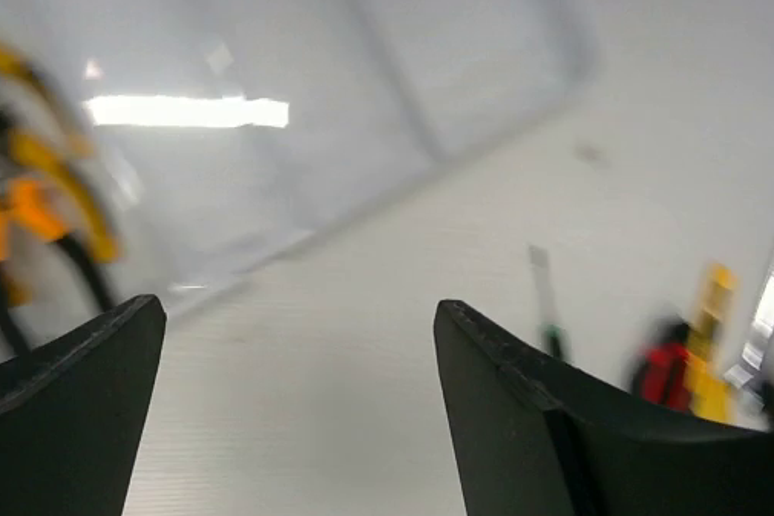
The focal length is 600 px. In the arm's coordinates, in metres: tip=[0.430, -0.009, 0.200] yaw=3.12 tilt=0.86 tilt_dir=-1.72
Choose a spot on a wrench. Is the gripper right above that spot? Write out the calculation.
Wrench: at (747, 377)
Going straight down, the gripper lands at: (265, 262)
Gap right in the image ~ 0.297 m
Gap up in the image ~ -0.074 m
Image right, in the arm's axes = (cos(yaw), sin(yaw)) = (cos(3.12), sin(3.12)) = (-1.000, 0.022)
Image up, in the arm's axes = (-sin(yaw), cos(yaw)) = (-0.022, -1.000)
Move = gap right * image right + gap up * image up = 0.297 * (-1.000, 0.022) + (-0.074) * (-0.022, -1.000) = (-0.295, 0.081) m
Goal = tip + move = (0.430, -0.009) + (-0.295, 0.081) = (0.135, 0.072) m
Length of the move = sqrt((-0.295)**2 + 0.081**2) = 0.306 m
Lined up (within 0.02 m)? 0.306 >= 0.02, so no
